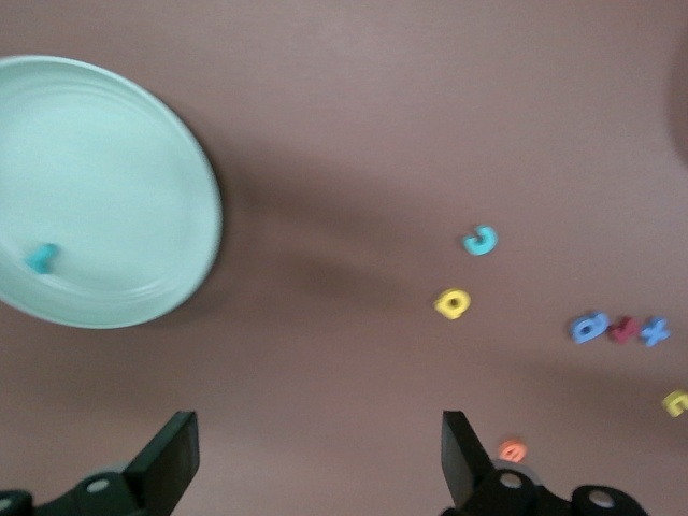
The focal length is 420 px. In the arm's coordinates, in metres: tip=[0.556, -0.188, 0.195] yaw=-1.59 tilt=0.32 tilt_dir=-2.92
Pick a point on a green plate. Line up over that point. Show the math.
Green plate: at (109, 180)
Where the gripper would land: (315, 244)
Gap right in the picture: about -0.152 m
Gap up in the picture: about 0.060 m
Picture right, in the arm's axes = (cos(yaw), sin(yaw)) = (cos(-1.59), sin(-1.59)) = (-0.019, -1.000)
Picture up, in the arm's axes = (-sin(yaw), cos(yaw)) = (1.000, -0.019)
Move = gap right * picture right + gap up * picture up = -0.152 * (-0.019, -1.000) + 0.060 * (1.000, -0.019) = (0.063, 0.151) m
Goal = tip + move = (0.556, -0.188) + (0.063, 0.151) = (0.619, -0.037) m
Distance to move = sqrt(0.063^2 + 0.151^2) = 0.164 m
Lined up before the move (within 0.02 m)? 0.164 >= 0.02, so no
